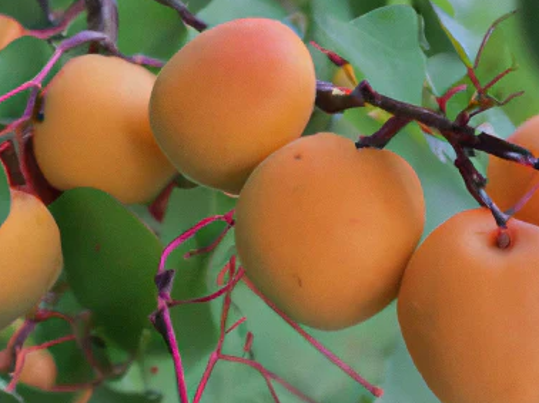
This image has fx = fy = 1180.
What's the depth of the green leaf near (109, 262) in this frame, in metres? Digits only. 0.299
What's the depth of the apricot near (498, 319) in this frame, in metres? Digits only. 0.233
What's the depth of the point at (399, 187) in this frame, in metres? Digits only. 0.248
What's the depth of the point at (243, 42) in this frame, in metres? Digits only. 0.259
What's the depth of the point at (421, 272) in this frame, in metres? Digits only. 0.241
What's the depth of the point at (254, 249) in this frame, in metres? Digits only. 0.250
